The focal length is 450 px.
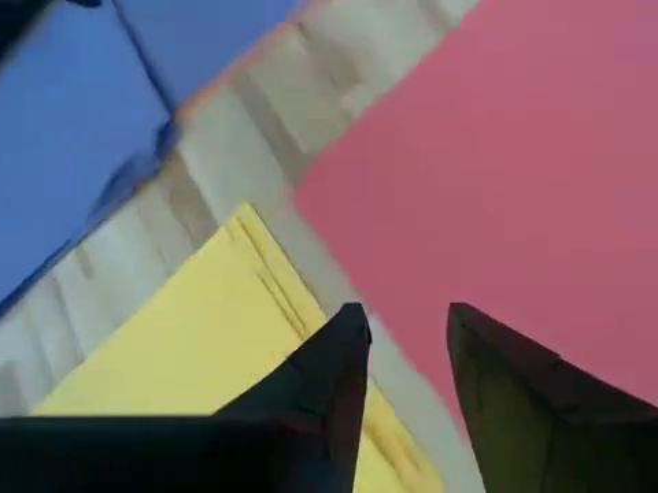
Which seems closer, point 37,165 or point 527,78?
point 527,78

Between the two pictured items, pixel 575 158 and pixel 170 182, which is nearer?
pixel 575 158

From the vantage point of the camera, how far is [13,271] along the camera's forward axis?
452 millimetres

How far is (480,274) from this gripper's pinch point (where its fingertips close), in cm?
15.4

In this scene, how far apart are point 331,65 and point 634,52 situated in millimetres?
185

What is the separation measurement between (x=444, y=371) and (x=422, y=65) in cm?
19.0

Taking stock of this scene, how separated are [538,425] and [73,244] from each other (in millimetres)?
443

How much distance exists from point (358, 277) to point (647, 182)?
0.168m

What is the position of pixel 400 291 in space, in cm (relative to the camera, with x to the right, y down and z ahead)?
(4.4, 2.7, 26.9)

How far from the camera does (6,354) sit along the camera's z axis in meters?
0.451

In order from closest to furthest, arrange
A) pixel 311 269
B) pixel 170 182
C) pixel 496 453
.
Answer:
pixel 496 453 < pixel 311 269 < pixel 170 182

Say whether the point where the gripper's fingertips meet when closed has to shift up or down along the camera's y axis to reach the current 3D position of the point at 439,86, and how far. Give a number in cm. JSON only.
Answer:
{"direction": "up", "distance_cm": 11.8}

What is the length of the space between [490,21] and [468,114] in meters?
0.059

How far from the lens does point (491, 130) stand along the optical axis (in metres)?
0.252

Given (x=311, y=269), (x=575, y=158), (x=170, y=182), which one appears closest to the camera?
(x=575, y=158)

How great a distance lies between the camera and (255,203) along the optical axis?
32.9 cm

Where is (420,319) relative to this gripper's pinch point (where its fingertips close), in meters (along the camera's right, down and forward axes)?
(0.034, 0.025, 0.153)

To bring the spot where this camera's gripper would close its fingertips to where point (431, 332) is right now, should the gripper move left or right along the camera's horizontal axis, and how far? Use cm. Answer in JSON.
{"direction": "right", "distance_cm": 4.0}

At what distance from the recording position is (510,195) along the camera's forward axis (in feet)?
0.798

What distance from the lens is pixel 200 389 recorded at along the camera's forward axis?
33.1 centimetres

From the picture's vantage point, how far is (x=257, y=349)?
0.313 meters

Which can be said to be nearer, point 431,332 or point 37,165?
point 431,332

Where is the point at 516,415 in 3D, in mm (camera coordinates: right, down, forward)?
(29, 26, 67)

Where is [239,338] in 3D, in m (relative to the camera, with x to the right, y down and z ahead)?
(-0.062, 0.065, 0.321)

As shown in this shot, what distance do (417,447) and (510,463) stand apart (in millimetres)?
203

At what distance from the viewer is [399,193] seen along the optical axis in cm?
27.6

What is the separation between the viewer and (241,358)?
318 mm
